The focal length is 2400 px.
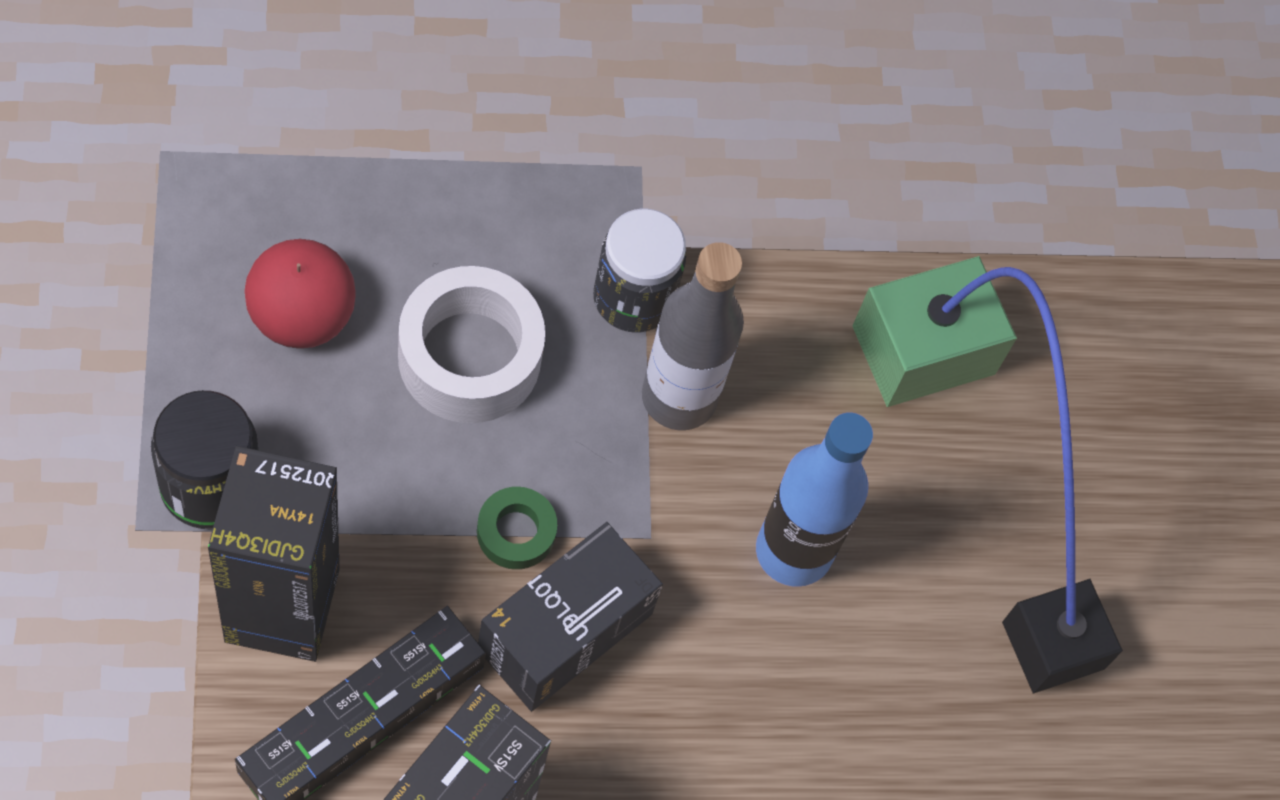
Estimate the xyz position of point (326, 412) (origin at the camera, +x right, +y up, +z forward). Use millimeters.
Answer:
(-239, -10, 1828)

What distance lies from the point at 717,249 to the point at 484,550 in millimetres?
305

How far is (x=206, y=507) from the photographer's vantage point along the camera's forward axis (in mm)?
1733

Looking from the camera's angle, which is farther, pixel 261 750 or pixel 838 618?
pixel 838 618

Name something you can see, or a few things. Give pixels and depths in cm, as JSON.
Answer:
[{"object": "jar", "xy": [198, 453], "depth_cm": 169.9}, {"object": "bottle", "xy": [695, 343], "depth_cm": 171.8}]

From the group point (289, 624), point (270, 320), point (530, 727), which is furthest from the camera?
point (270, 320)

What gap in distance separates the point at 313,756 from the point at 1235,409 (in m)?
0.779

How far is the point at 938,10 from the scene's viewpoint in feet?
9.904

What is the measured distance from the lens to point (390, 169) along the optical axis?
1916mm

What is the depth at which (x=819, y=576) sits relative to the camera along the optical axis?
180.7cm

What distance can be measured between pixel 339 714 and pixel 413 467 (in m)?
0.213

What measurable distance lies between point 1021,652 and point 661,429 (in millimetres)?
321

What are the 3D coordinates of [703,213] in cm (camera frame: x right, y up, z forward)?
(7.6, 22.3, 286.8)

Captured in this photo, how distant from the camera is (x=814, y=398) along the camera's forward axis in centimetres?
187.7

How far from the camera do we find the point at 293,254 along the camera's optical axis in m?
1.795

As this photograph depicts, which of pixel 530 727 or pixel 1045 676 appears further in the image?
pixel 1045 676

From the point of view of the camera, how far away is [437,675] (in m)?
1.716

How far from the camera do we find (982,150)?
2944mm
